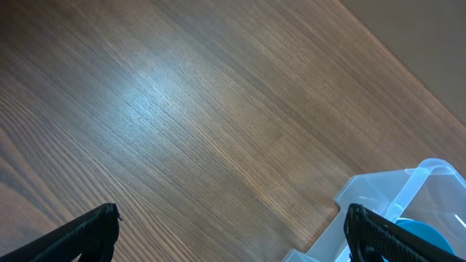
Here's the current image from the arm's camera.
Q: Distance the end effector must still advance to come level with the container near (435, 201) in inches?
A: 6.7 inches
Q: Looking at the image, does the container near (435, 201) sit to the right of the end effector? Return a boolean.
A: True
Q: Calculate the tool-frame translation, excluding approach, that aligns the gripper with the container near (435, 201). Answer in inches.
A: Right 10.7 inches / down 5.9 inches
